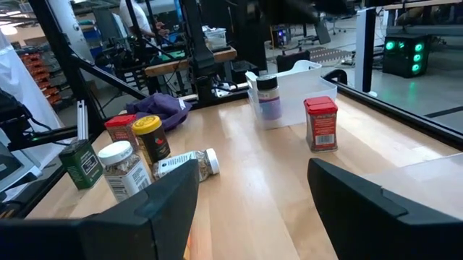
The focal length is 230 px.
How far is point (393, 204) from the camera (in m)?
0.062
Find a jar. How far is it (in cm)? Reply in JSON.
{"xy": [126, 172], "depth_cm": 33.6}
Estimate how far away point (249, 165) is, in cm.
42.8
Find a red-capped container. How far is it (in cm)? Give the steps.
Pixel: (320, 105)
Opposite edges: (320, 97), (323, 151)
Apparent span = √((323 - 320)² + (151 - 97)²) = 54 px
Actual span ≈ 9.8 cm
Depth = focal length × actual span / apparent span = 230 × 9.8 / 54 = 41.7 cm
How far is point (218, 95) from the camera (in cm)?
78.1
